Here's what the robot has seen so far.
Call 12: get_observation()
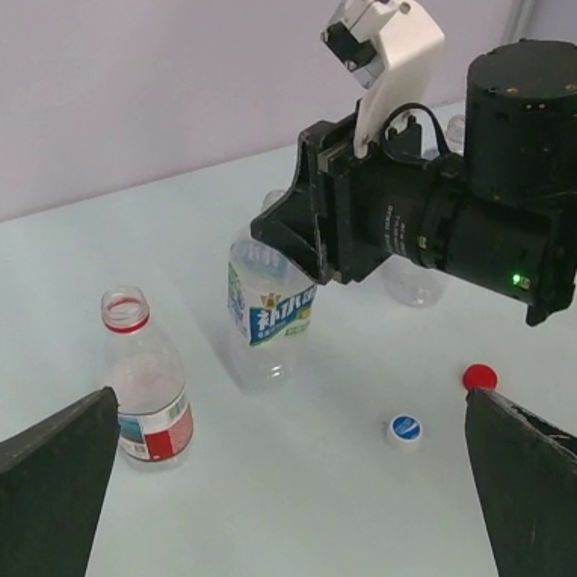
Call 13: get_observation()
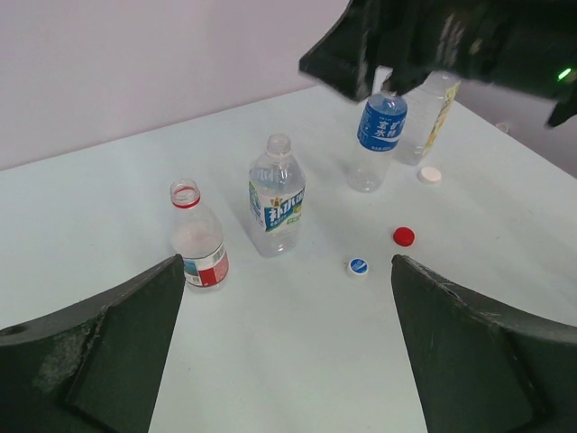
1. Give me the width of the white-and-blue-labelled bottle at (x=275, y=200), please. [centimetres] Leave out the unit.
7
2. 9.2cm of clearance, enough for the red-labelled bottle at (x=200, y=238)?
yep
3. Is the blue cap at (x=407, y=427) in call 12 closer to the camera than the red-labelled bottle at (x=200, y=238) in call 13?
nope
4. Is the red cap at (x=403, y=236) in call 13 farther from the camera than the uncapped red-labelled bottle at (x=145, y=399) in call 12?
yep
